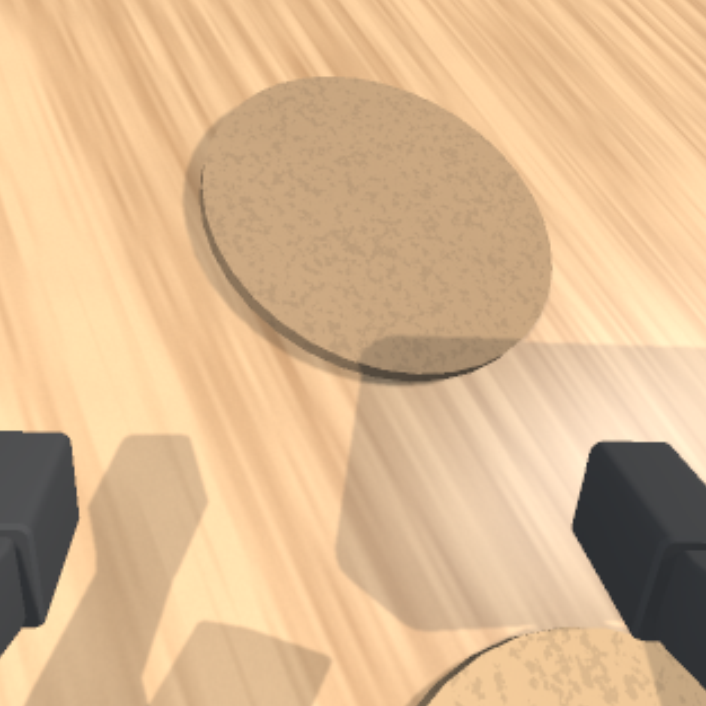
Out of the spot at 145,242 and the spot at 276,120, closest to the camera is the spot at 145,242.
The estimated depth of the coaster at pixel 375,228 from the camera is 16 centimetres.
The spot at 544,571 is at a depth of 14 centimetres.
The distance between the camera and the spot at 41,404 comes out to 12 centimetres.
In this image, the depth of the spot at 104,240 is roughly 14 centimetres.
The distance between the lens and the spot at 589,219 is 19 centimetres.
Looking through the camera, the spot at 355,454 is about 14 centimetres away.
